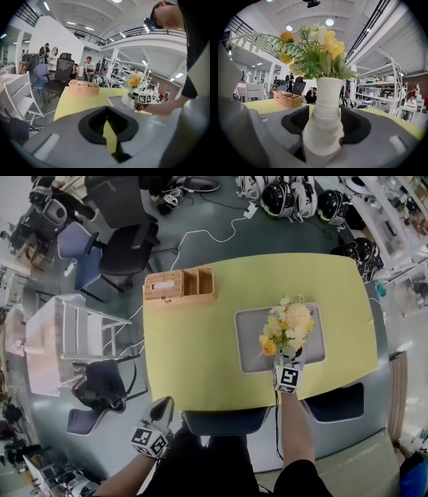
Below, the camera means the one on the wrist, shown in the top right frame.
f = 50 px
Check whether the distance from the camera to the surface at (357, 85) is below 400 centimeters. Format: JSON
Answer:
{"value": true}
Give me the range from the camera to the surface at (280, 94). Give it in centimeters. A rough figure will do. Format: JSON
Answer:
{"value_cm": 36}
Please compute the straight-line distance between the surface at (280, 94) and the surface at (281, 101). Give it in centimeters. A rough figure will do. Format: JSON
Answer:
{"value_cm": 7}
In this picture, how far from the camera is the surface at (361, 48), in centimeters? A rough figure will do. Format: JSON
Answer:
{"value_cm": 154}
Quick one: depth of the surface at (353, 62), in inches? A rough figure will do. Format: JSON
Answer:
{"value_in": 94}
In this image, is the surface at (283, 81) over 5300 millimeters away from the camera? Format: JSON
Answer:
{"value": false}
